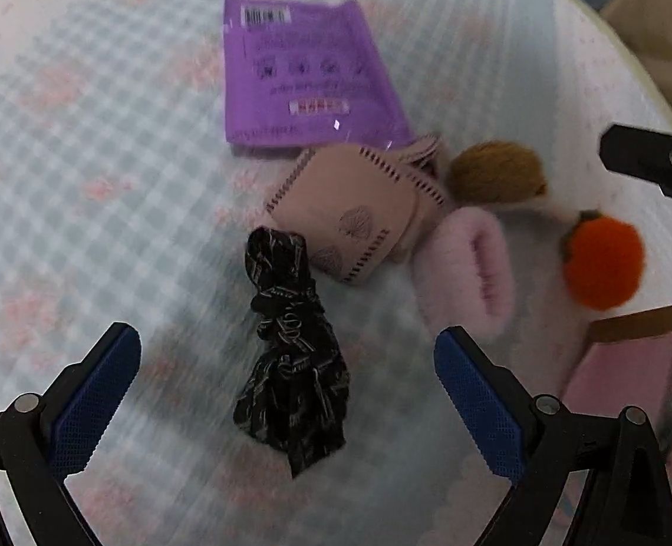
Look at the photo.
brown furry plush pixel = (496, 172)
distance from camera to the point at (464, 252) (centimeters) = 19.9
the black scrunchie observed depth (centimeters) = 16.9
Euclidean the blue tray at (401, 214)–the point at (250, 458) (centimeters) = blue tray not found
